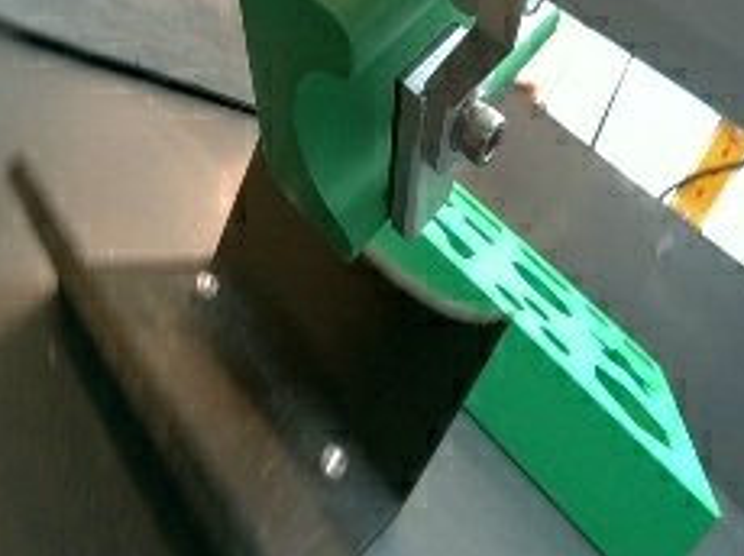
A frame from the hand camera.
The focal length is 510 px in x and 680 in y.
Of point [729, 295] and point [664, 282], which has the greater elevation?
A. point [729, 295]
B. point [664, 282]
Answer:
A
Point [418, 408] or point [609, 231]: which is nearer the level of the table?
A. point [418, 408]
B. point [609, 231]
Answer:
A
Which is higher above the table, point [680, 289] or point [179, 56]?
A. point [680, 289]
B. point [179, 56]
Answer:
A
